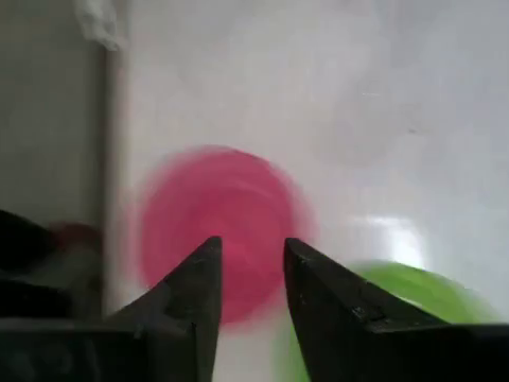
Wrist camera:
Turning the photo upside down by spinning it 180 degrees, on which side would the lime green bowl at <420, 292> appear, right or left?
left

Splitting the image down the middle and listing items per half, on which half's list, right or left, does the lime green bowl at <420, 292> not appear?
left

